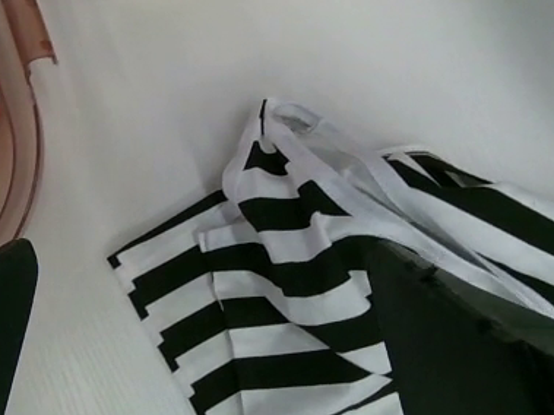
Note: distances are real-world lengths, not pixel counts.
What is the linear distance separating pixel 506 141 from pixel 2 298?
0.383 m

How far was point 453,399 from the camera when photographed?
4.29 inches

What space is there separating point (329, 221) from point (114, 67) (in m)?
0.190

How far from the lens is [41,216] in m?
0.361

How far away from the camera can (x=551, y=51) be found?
441 mm

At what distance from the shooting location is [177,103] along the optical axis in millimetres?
387

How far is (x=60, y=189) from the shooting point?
0.366 metres

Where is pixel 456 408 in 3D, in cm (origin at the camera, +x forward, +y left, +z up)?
(10.8, -3.2, -3.6)

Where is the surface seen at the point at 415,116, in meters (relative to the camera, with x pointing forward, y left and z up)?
(0.415, -0.097, 0.065)

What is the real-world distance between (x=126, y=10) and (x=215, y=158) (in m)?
0.124

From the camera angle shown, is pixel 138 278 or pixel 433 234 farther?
pixel 138 278

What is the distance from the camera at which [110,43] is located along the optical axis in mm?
385

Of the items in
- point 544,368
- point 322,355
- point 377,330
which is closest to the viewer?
point 544,368

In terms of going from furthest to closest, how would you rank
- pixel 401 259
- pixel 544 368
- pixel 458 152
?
pixel 458 152, pixel 401 259, pixel 544 368

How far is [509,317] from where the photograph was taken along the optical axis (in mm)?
100

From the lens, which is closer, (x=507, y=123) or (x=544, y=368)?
(x=544, y=368)

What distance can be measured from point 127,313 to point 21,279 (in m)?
0.238

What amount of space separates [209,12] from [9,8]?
6.55 inches

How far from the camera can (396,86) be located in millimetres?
416

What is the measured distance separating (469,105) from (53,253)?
30.8 cm

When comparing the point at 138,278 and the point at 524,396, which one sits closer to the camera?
the point at 524,396

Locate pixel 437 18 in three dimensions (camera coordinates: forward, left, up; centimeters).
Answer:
(42.9, -11.8, 14.0)

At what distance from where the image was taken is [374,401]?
36.3cm
